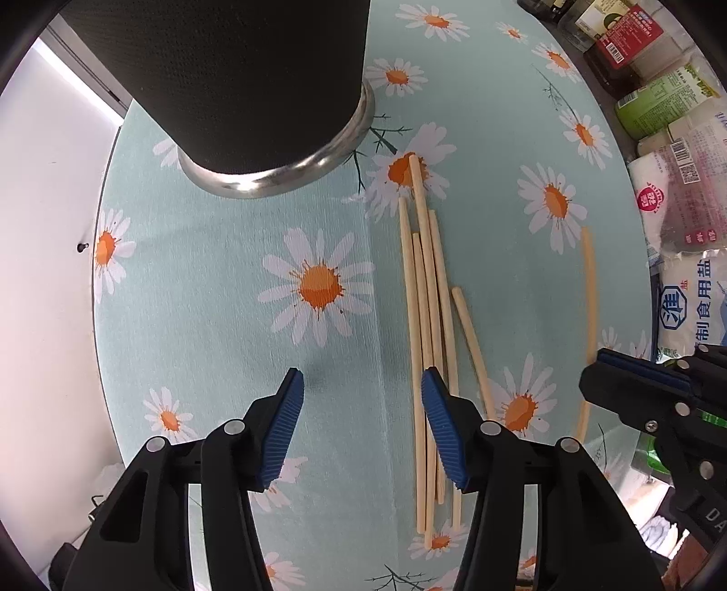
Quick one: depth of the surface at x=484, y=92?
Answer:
14.1 cm
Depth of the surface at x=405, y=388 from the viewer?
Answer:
13.4 cm
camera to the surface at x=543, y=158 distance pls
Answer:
14.3 cm
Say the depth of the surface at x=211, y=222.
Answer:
12.8 cm
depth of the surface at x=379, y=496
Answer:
13.2 cm
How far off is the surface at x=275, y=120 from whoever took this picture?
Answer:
8.8 cm
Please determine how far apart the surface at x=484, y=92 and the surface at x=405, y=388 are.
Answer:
20.0 cm
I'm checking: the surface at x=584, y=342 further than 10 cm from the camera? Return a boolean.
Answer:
True
